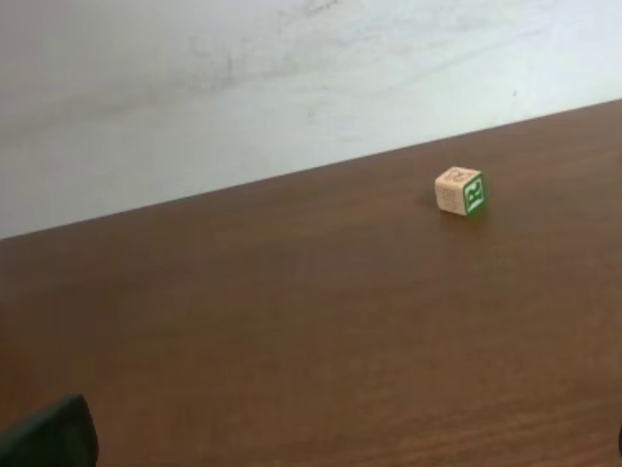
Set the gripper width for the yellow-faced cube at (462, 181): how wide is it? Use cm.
Close to 4 cm.

